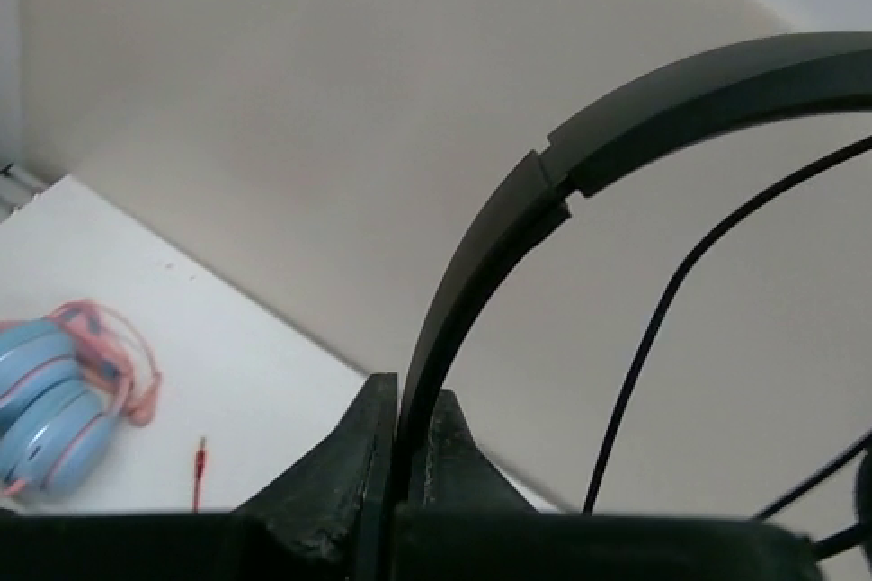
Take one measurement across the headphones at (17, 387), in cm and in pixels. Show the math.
True size ~ 12.4 cm
Edge pixels: (5, 323), (36, 489)
Apparent size = sqrt((36 - 5)**2 + (489 - 323)**2) = 169 px
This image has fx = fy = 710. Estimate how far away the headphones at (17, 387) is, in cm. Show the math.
Depth = focal length * true size / apparent size = 710 * 12.4 / 169 = 52.1 cm
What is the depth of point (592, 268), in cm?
54.5
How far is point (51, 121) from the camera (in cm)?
65.3
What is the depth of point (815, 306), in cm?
49.7
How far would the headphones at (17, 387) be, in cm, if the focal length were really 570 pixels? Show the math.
Depth = focal length * true size / apparent size = 570 * 12.4 / 169 = 41.8 cm
